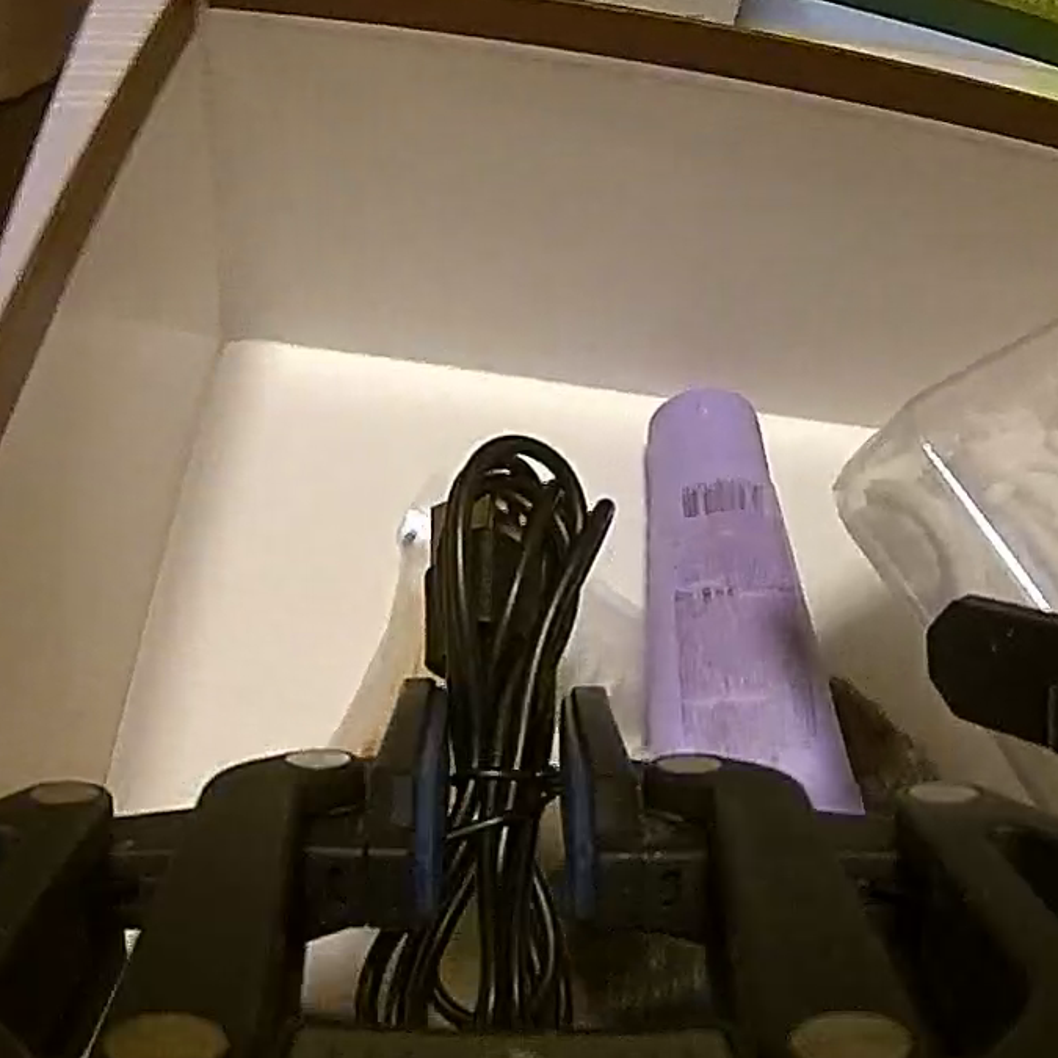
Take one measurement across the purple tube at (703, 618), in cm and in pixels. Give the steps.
True span ≈ 3.7 cm
Opposite edges: (644, 635), (803, 592)
Span in the image = sqrt((803 - 644)^2 + (635 - 592)^2) = 165 px
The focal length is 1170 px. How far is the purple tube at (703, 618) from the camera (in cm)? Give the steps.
Distance = focal length * true span / span in the image = 1170 * 3.7 / 165 = 26.2 cm
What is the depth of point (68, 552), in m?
0.193
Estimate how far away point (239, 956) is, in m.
0.068
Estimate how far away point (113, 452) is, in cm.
21.5
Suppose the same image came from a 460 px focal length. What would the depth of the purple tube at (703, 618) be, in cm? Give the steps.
Distance = focal length * true span / span in the image = 460 * 3.7 / 165 = 10.3 cm
